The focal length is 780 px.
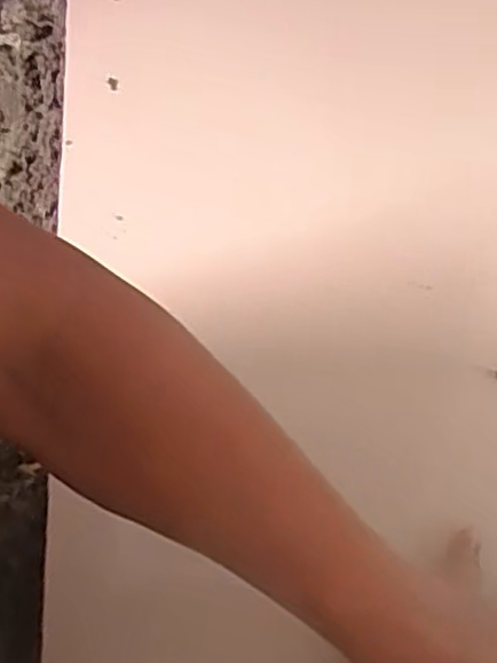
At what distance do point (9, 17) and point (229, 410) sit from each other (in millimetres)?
737

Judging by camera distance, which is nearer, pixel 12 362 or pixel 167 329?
pixel 12 362

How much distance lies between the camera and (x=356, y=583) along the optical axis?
0.365 metres

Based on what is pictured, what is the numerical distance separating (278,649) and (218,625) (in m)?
0.058

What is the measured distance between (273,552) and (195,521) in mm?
37

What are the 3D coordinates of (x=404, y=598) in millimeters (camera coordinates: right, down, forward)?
(72, 123, 383)

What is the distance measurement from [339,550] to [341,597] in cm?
2.3

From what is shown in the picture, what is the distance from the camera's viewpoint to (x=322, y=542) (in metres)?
0.357

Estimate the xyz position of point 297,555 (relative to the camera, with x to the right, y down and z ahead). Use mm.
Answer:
(21, 96, 353)

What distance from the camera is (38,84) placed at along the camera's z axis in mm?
821

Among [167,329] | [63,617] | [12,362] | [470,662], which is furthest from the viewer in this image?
[63,617]

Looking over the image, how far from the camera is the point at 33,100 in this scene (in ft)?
2.680

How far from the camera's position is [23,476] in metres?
0.607

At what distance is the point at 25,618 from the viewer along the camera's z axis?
54.6 cm

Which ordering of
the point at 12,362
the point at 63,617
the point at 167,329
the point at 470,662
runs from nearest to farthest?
the point at 12,362 < the point at 167,329 < the point at 470,662 < the point at 63,617

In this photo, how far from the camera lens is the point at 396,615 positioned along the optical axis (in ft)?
1.249

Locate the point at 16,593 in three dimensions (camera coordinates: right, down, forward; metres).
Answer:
(-0.160, 0.179, 0.556)

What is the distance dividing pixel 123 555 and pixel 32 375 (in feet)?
1.617

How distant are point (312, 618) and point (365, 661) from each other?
0.039m

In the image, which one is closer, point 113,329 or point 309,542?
point 113,329

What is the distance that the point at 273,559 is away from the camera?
0.354 meters

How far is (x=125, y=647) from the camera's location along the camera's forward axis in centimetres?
76.0
